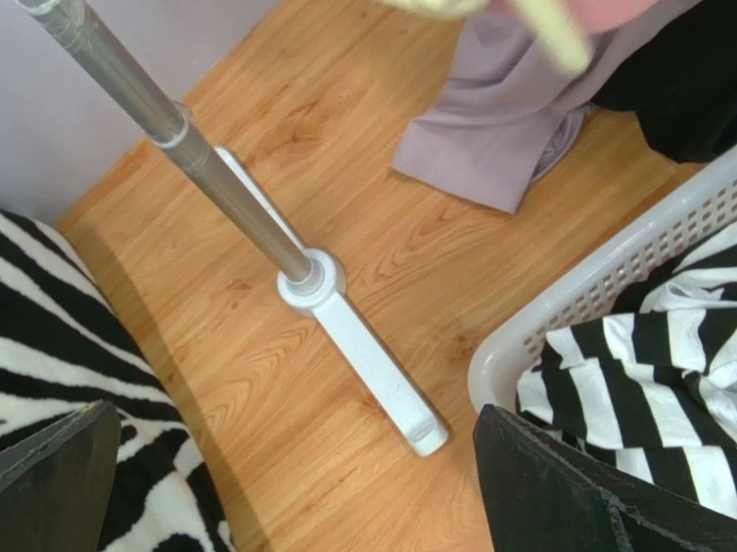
Input: If the cloth at [732, 390] were pushed a little toward the left edge of the frame, would it get farther from the centre? Format: JSON
Output: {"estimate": "no"}
Input: Suppose the image were accidentally flipped left-to-right. On which side of centre would the cloth at [732, 390] then be, right or left? Format: JSON
Output: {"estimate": "left"}
